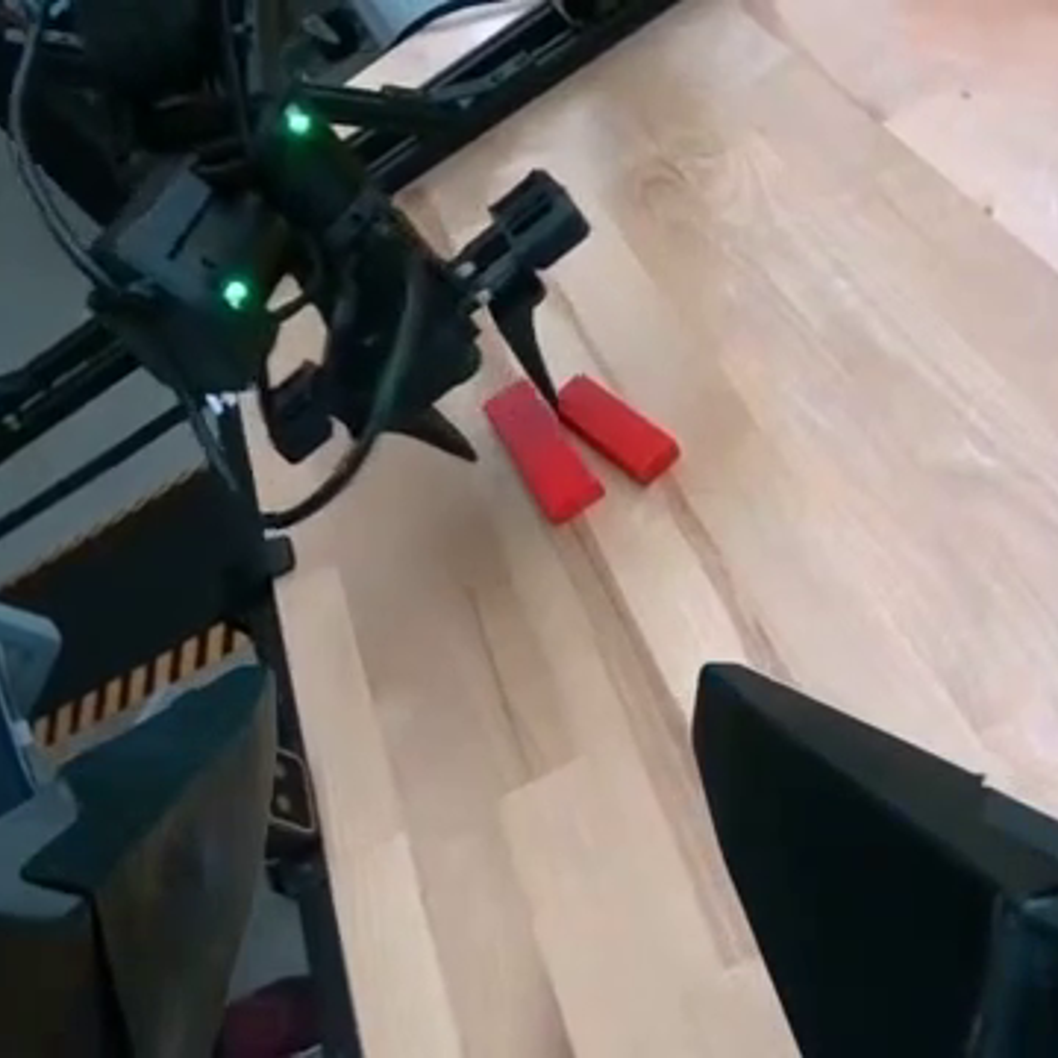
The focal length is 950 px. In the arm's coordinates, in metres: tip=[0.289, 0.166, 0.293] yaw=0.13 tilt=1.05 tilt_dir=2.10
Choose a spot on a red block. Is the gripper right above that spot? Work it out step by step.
Red block: at (548, 459)
Where the gripper would land: (918, 982)
Gap right in the image ≈ -0.110 m
Gap up in the image ≈ 0.254 m
Image right, in the arm's axes = (cos(yaw), sin(yaw)) = (cos(0.13), sin(0.13)) = (0.992, 0.130)
Image up, in the arm's axes = (-sin(yaw), cos(yaw)) = (-0.130, 0.992)
Move = gap right × image right + gap up × image up = -0.110 × (0.992, 0.130) + 0.254 × (-0.130, 0.992) = (-0.142, 0.238) m
Goal = tip + move = (0.289, 0.166) + (-0.142, 0.238) = (0.147, 0.404) m
Length of the move = √((-0.142)² + 0.238²) = 0.277 m
Lined up (within 0.02 m)? 0.277 ≥ 0.02, so no
